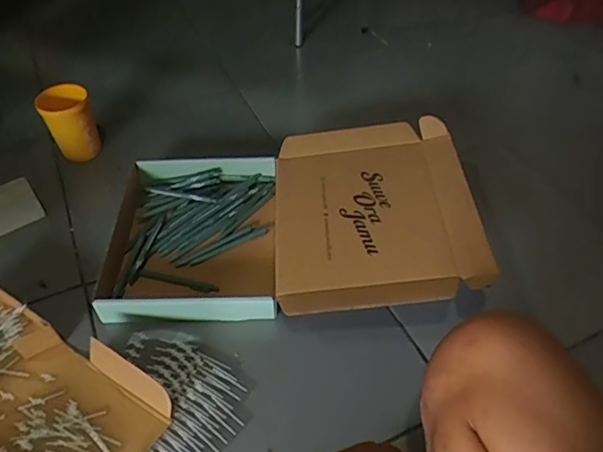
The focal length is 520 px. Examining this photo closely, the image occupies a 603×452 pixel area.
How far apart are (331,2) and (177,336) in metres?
0.898

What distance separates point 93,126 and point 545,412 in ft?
2.792

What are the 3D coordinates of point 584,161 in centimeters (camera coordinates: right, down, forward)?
(48.5, -11.0, 88.5)

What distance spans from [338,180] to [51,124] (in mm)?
529

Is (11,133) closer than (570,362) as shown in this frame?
No

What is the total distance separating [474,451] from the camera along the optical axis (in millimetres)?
423

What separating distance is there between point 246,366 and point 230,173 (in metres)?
0.354

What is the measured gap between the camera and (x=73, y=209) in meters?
0.881

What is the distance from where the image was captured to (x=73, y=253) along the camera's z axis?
0.827 m

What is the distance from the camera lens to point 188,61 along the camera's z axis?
106.7 centimetres

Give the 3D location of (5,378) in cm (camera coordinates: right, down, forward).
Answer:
(-39.1, 20.2, 68.2)

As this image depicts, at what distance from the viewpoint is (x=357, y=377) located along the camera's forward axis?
27.71 inches

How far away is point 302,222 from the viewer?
0.782 metres

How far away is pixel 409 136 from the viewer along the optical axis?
0.867 meters

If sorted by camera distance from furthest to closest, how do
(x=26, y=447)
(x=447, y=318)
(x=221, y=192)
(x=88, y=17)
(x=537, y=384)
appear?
1. (x=88, y=17)
2. (x=221, y=192)
3. (x=447, y=318)
4. (x=26, y=447)
5. (x=537, y=384)

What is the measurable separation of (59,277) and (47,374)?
0.551 ft

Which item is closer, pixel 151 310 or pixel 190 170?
pixel 151 310

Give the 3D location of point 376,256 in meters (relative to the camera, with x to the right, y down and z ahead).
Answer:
(0.106, 0.044, 0.726)

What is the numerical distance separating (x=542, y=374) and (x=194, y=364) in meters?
0.444

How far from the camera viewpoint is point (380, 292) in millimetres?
675

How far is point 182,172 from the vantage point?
0.896 meters

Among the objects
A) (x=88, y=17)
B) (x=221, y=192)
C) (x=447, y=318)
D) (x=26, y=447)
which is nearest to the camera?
(x=26, y=447)

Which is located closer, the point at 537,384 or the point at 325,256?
the point at 537,384
